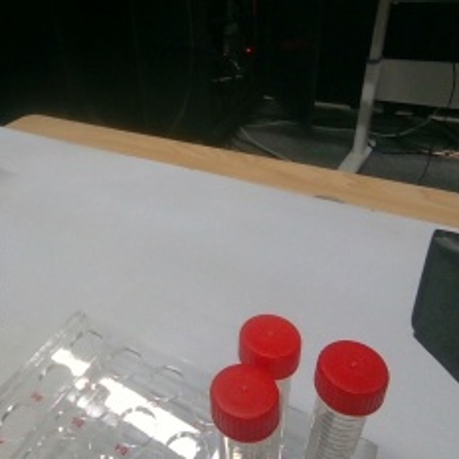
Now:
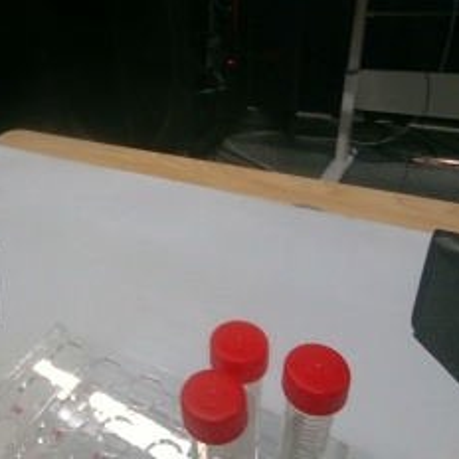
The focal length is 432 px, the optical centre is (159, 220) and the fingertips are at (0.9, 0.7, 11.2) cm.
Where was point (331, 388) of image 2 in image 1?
[368, 388]
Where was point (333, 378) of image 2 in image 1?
[370, 378]
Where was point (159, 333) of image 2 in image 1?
[177, 323]
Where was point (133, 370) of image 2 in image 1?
[154, 361]
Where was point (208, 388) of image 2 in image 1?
[240, 384]
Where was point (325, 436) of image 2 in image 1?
[357, 436]
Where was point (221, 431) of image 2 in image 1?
[253, 429]
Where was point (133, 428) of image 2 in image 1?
[155, 420]
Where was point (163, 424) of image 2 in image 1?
[183, 416]
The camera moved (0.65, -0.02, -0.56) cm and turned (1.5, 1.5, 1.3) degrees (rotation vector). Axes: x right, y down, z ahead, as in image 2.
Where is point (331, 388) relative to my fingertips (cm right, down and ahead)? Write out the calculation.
In image 1: (368, 388)
Lens distortion: small
Without the rotation = (368, 388) rotated by (-1.5, -1.5, -1.3) degrees = (360, 394)
Parallax in x = 360 - 331 = 29 px
Pixels from centre = 360 - 159 = 201 px
Depth = (focal length * move right - pixels from centre * move ahead) / parallax = (432 * 0.65 - 201 * (-0.56)) / 29 = (280.8 - (-112.56)) / 29 = 393.36 / 29 = 13.6 cm
Right of the camera = (x - centre x) * depth / focal length = (331 - 159) * 13.6 / 432 = 5.4 cm
Down from the camera = (y - centre y) * depth / focal length = (388 - 220) * 13.6 / 432 = 5.3 cm
Offset = (right, down, depth) - fingertips = (5.4, 5.3, 13.6) - (0.9, 0.7, 11.2) = (4.5, 4.6, 2.4) cm
Between the fingers? no
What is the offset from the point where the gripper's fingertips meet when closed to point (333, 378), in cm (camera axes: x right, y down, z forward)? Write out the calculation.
In image 1: (370, 378)
Lens distortion: small
Without the rotation = (370, 378) rotated by (-1.5, -1.5, -1.3) degrees = (362, 384)
Parallax in x = 362 - 333 = 29 px
Pixels from centre = 362 - 159 = 203 px
Depth = (focal length * move right - pixels from centre * move ahead) / parallax = (432 * 0.65 - 203 * (-0.56)) / 29 = (280.8 - (-113.68)) / 29 = 394.48 / 29 = 13.6 cm
Right of the camera = (x - centre x) * depth / focal length = (333 - 159) * 13.6 / 432 = 5.5 cm
Down from the camera = (y - centre y) * depth / focal length = (378 - 220) * 13.6 / 432 = 5.0 cm
Offset = (right, down, depth) - fingertips = (5.5, 5.0, 13.6) - (0.9, 0.7, 11.2) = (4.6, 4.3, 2.4) cm
Between the fingers? no
